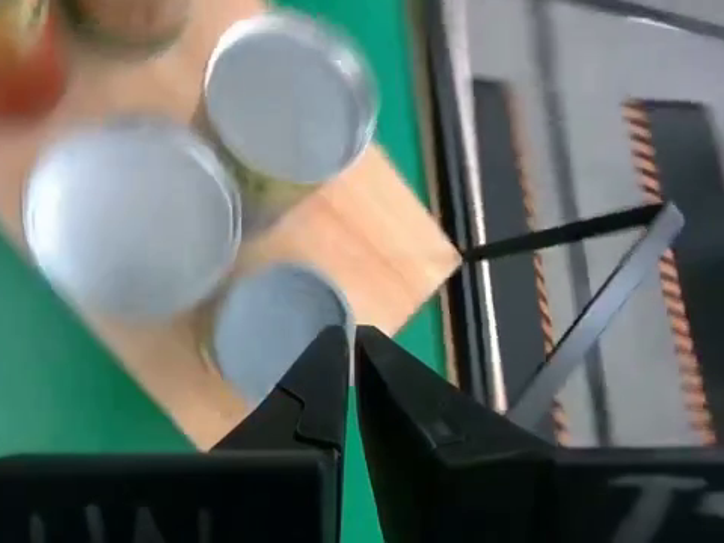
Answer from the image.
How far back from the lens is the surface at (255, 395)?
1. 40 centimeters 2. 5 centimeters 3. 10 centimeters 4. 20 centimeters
4. 20 centimeters

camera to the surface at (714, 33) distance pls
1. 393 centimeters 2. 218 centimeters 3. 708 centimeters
2. 218 centimeters

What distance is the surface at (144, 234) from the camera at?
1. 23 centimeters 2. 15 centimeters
2. 15 centimeters

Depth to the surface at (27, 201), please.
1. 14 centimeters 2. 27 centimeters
1. 14 centimeters

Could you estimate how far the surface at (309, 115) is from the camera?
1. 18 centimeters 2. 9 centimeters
1. 18 centimeters

